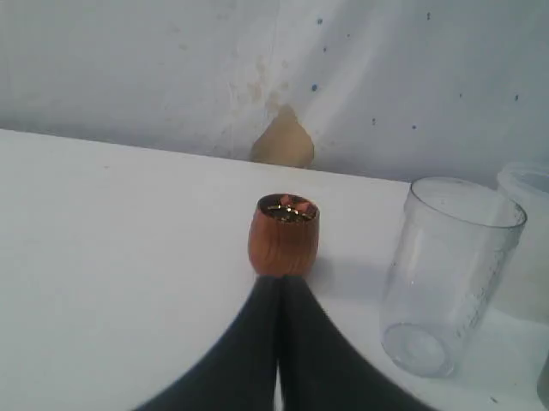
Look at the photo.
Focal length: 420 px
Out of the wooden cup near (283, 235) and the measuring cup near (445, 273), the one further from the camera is the wooden cup.
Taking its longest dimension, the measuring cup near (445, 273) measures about 6.7 in.
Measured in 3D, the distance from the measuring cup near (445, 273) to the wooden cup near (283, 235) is 6.0 in.
